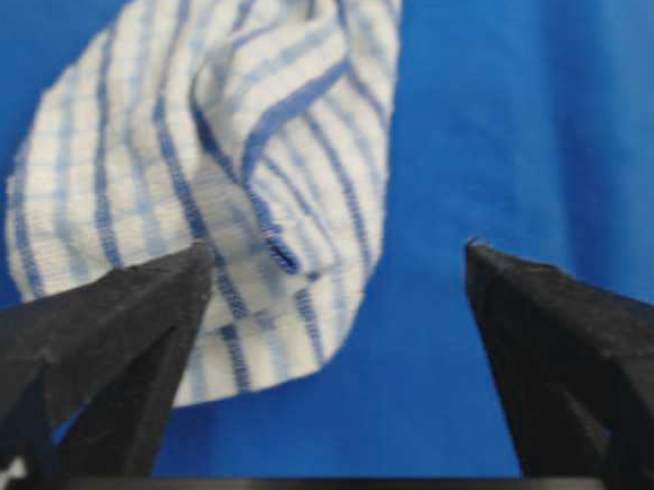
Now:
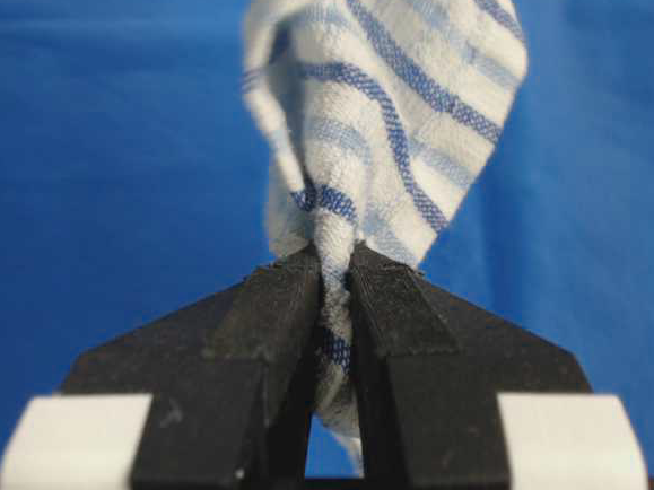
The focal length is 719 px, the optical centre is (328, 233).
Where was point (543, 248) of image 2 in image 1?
[648, 197]
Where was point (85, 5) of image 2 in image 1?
out of view
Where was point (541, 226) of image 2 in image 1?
[643, 170]
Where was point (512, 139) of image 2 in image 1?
[601, 67]
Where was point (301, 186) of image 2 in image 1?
moved
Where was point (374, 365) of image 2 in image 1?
on the gripper
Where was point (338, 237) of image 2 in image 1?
moved
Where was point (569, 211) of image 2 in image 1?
out of view
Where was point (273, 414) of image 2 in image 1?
on the gripper
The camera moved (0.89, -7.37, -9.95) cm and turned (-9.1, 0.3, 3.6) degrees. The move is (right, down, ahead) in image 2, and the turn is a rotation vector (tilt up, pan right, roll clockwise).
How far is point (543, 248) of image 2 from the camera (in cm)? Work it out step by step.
Match in image 1: (648, 197)
Lens distortion: small
With the camera's turn undone = (648, 197) rotated by (9.1, -0.3, -3.6) degrees = (644, 60)
Disparity in y = 60 − 248 = -188 px
Pixels from centre = 60 − 233 = -173 px
Depth = (focal length × move down − pixels from centre × move ahead) ÷ disparity = (719 × (-7.37) − (-173) × (-9.95)) ÷ (-188) = (-5299.03 − 1721.35) ÷ (-188) = -7020.38 ÷ (-188) = 37.3 cm
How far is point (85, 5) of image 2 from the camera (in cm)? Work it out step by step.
Match in image 1: out of view, so can't triangulate
Depth ≈ 40.6 cm
